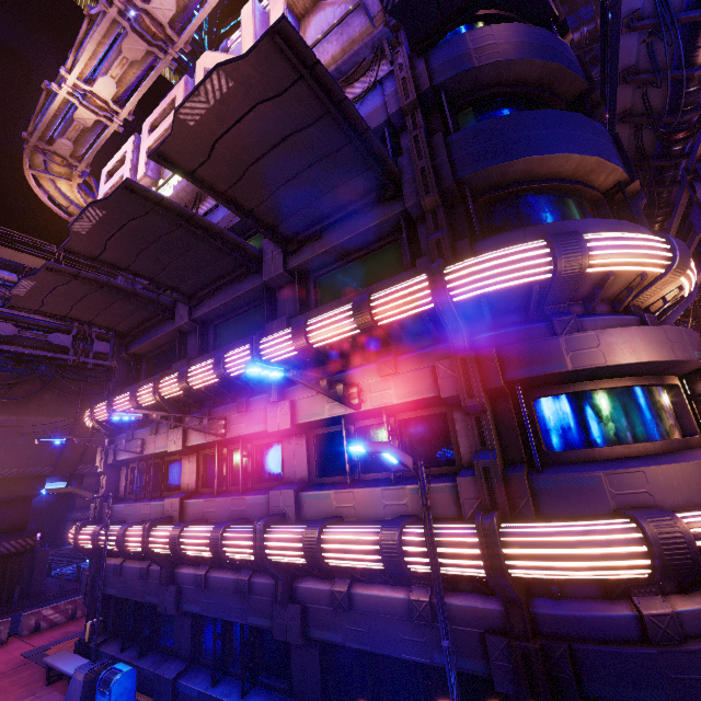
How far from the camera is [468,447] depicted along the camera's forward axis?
7.07 metres

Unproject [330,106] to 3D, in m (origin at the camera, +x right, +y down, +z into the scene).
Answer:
(-0.39, -4.68, 6.73)

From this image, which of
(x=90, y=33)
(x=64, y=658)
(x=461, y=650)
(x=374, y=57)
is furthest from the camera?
(x=90, y=33)

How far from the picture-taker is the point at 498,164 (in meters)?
7.67

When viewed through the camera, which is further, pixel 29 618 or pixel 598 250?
pixel 29 618

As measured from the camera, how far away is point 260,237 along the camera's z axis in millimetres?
13070

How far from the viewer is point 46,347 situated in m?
21.6

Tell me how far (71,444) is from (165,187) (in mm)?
21015

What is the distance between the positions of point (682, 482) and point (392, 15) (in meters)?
11.0

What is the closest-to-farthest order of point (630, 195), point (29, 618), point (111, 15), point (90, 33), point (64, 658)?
point (630, 195), point (64, 658), point (111, 15), point (90, 33), point (29, 618)

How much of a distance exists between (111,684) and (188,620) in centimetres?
208

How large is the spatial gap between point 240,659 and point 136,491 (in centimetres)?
746

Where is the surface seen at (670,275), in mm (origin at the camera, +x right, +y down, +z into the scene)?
(6038, -1414, 6605)

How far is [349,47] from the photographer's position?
959cm

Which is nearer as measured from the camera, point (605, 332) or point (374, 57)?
point (605, 332)

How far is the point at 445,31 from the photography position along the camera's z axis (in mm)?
8430

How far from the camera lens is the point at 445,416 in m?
7.76

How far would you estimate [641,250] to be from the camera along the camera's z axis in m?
6.23

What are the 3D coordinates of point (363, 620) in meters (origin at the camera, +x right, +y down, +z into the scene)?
(0.26, 5.51, 7.15)

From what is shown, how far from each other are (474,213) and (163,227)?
8201 mm

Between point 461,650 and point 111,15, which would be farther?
point 111,15

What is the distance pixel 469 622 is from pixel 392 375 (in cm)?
468

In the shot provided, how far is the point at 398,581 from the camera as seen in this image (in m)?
7.06
